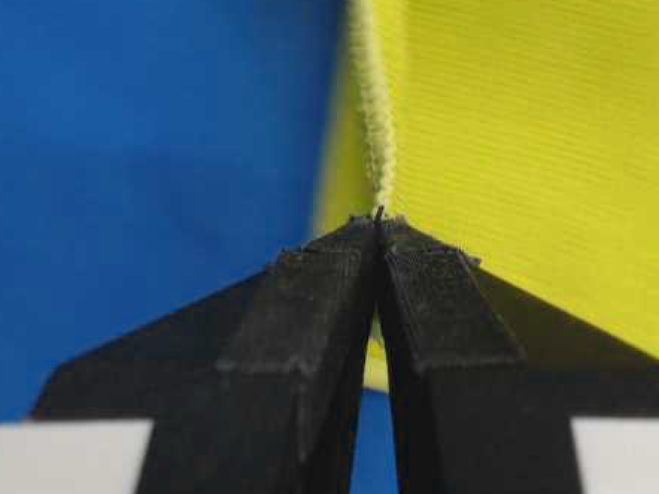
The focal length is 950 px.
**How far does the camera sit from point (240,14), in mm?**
About 235 millimetres.

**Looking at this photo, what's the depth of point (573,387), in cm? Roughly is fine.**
About 9 centimetres.

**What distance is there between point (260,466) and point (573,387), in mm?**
About 30 millimetres.

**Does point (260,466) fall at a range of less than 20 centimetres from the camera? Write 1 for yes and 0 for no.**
1

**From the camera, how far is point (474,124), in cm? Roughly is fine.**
About 21 centimetres.

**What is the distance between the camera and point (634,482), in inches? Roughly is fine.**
About 3 inches.

